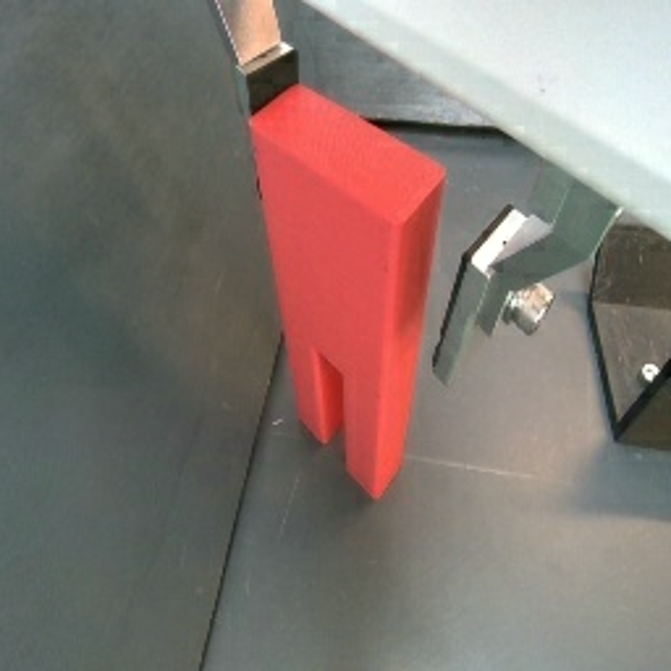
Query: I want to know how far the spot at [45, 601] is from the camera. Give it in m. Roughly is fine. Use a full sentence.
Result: The distance between the lens and the spot at [45, 601] is 0.15 meters.
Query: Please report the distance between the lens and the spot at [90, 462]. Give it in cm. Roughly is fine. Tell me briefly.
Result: The depth of the spot at [90, 462] is 18 centimeters.
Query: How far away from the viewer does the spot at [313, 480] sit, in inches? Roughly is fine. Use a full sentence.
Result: The distance between the lens and the spot at [313, 480] is 9 inches.
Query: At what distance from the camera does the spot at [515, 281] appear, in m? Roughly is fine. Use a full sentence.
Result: Along the camera's viewing axis, the spot at [515, 281] is 0.10 meters out.
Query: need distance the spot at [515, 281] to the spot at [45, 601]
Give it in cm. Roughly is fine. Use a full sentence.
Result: The direct distance between the spot at [515, 281] and the spot at [45, 601] works out to 18 centimeters.
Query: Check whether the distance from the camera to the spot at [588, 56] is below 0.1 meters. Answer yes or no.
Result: Yes
